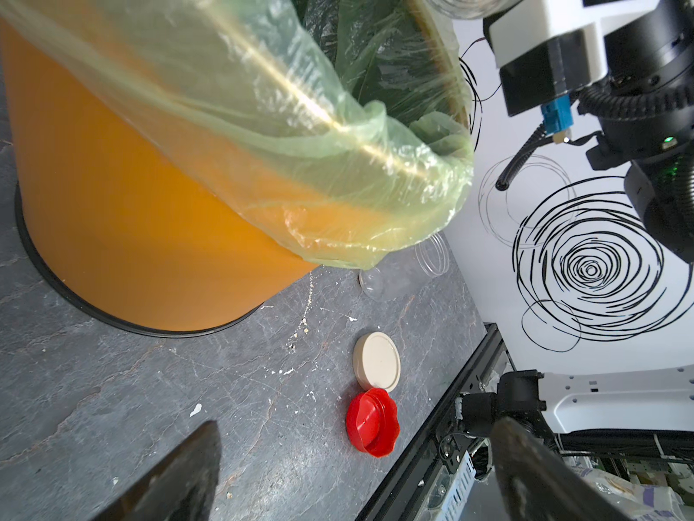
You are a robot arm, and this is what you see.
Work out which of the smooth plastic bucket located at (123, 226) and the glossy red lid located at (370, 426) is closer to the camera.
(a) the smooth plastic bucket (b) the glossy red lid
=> a
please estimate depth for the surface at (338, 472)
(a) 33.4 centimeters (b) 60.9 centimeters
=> a
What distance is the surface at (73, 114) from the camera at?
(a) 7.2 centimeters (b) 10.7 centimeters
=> b
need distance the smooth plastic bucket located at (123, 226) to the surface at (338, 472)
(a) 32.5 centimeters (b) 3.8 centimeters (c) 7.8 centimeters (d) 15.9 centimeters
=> a
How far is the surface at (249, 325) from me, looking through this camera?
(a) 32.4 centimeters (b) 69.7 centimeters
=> a
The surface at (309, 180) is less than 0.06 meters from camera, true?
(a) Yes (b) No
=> b
